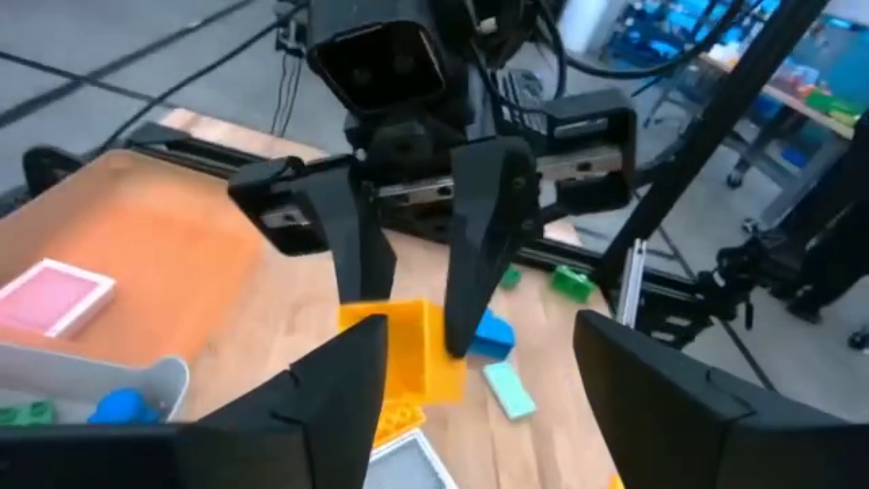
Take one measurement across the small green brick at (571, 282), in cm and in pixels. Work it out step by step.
Actual size ≈ 6.2 cm
Opposite edges: (555, 273), (590, 294)
Size in the image = √((590 - 555)² + (294 - 273)²) = 41 px
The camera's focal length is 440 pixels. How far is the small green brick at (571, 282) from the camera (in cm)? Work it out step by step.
Depth = focal length × actual size / size in the image = 440 × 6.2 / 41 = 66.5 cm
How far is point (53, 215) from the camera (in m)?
0.43
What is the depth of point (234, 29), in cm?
332.7
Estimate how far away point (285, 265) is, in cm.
53.5
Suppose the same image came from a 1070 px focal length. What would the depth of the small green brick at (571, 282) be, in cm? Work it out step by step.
Depth = focal length × actual size / size in the image = 1070 × 6.2 / 41 = 161.8 cm
